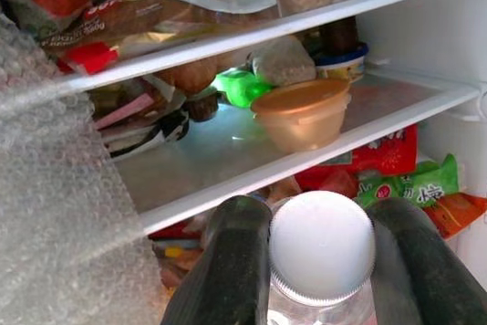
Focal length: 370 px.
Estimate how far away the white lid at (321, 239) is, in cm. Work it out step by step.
True size ≈ 2.8 cm
Endpoints: (321, 191), (321, 304)
Apparent size = 304 − 191 = 113 px
Depth = focal length × true size ÷ apparent size = 370 × 2.8 ÷ 113 = 9.2 cm
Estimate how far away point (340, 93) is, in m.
0.427
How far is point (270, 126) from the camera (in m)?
0.434
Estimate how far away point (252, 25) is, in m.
0.327
